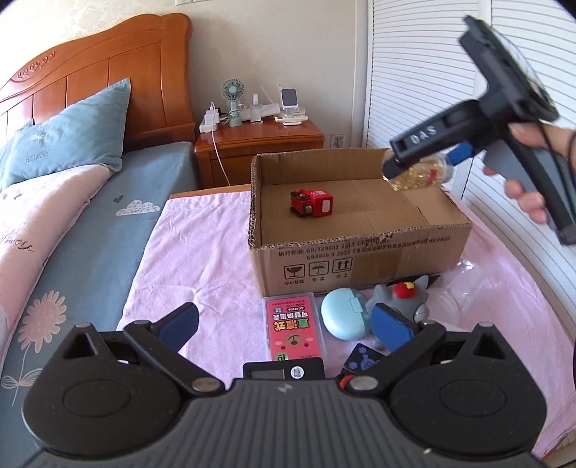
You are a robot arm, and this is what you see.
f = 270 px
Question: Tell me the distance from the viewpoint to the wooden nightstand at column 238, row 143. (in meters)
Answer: 0.896 m

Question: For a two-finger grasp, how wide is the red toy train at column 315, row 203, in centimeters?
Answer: 3.6 cm

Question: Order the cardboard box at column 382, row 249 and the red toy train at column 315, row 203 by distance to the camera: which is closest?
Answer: the cardboard box

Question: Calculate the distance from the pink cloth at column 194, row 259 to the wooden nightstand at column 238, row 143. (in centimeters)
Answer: 66.4 cm

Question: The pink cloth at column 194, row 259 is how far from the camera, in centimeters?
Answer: 34.6 cm

